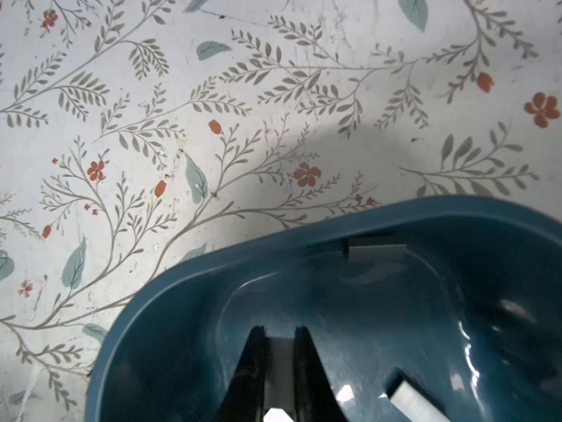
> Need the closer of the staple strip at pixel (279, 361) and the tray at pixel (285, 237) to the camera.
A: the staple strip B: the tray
B
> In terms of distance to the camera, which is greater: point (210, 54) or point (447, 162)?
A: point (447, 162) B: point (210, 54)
B
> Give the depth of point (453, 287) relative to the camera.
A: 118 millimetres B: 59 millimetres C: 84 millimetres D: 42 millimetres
A
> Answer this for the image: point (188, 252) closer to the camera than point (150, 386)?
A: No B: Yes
A
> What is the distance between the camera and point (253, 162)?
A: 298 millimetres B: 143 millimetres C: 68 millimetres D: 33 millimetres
B
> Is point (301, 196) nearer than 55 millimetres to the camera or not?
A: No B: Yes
A
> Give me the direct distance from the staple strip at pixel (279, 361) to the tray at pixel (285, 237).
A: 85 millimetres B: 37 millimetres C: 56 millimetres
A
